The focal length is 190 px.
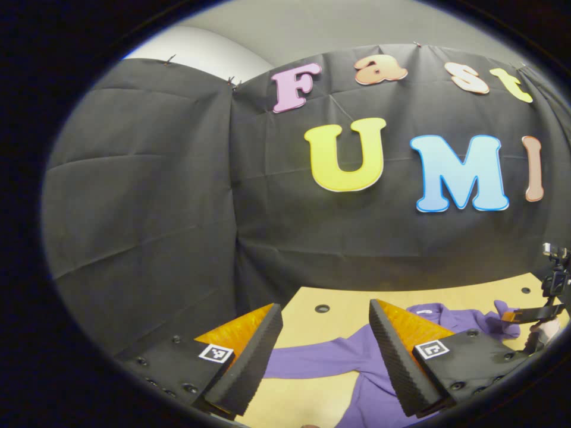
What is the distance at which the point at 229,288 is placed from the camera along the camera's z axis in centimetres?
105.1

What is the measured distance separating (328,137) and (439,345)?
31.91 inches

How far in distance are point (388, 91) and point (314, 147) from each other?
1.439ft

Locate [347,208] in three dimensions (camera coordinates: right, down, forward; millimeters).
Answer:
(238, -23, 703)

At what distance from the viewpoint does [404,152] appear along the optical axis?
56.1 centimetres

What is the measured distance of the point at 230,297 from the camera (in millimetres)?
1039

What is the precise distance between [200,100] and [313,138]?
767 mm

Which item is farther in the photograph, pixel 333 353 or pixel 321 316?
pixel 321 316

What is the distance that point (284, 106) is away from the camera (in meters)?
0.842

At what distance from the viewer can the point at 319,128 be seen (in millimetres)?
736

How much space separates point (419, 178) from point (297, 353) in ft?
2.570

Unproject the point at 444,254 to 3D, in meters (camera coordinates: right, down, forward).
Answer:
(0.605, 0.181, 0.531)

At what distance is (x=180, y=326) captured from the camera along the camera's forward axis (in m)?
0.654

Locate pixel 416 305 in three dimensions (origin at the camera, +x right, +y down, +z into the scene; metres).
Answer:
(0.453, 0.380, 0.490)

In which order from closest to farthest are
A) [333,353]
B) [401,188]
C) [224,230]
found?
[333,353] → [401,188] → [224,230]

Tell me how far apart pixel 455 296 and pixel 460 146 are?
68.4 cm

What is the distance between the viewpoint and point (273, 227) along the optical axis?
3.026 feet

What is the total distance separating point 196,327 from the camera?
29.07 inches

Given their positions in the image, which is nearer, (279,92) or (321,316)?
(321,316)

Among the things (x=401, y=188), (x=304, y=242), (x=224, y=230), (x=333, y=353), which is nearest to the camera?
(x=333, y=353)

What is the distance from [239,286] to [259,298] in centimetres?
15.3

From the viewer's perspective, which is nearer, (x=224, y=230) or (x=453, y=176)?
(x=453, y=176)

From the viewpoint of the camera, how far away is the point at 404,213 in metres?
0.593
